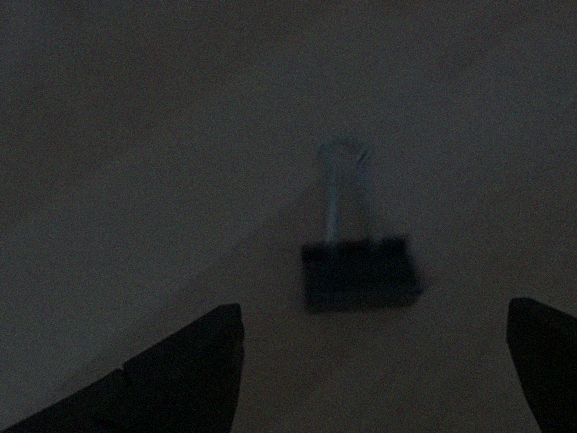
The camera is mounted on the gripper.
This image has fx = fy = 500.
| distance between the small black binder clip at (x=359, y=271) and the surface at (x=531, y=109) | 0.086 m |
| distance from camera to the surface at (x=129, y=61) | 0.171 m |
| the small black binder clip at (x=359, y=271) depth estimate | 0.144 m |
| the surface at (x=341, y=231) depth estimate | 0.156 m |
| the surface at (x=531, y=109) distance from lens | 0.168 m |
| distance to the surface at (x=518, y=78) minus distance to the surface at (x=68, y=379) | 0.028 m |
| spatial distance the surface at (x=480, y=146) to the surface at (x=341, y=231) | 0.056 m |
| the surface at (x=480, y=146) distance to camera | 0.164 m |
